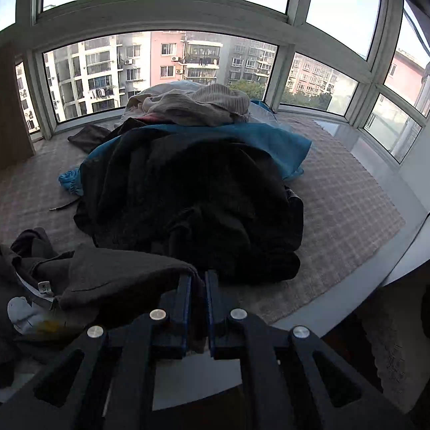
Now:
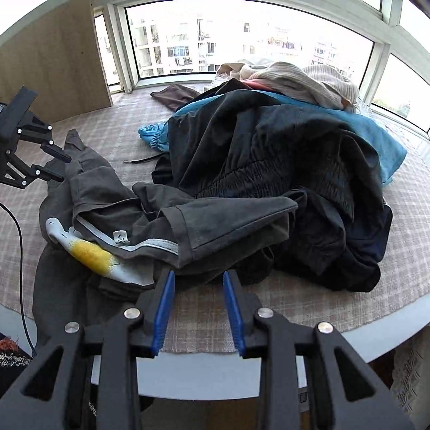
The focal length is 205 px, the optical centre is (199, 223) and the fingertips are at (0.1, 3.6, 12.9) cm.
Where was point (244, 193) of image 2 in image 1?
[145, 222]
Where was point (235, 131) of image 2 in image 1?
[130, 169]
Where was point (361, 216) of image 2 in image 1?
[267, 213]
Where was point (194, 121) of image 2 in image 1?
[98, 165]
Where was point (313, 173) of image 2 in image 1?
[207, 187]
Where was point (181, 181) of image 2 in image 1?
[96, 221]
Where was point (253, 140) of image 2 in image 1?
[145, 175]
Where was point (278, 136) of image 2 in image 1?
[165, 165]
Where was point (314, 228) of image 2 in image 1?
[214, 236]
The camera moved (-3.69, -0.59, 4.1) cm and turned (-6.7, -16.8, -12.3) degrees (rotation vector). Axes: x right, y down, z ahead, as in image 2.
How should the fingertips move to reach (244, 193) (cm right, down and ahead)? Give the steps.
Same point in image 1: (145, 222)
Lens distortion: too large to triangulate
Depth: about 21.8 cm
Right of the camera: about 5.0 cm
Down from the camera: about -3.2 cm
From the fingertips = (right, down, depth) - fingertips = (5.0, -3.2, 21.8) - (0.1, 3.6, 12.9) = (4.9, -6.8, 8.9) cm
Between the fingers? no
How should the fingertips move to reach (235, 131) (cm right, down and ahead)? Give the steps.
Same point in image 1: (130, 169)
Lens distortion: too large to triangulate
Depth: about 21.7 cm
Right of the camera: about 4.2 cm
Down from the camera: about -10.6 cm
From the fingertips = (right, down, depth) - fingertips = (4.2, -10.6, 21.7) - (0.1, 3.6, 12.9) = (4.1, -14.2, 8.8) cm
Between the fingers? no
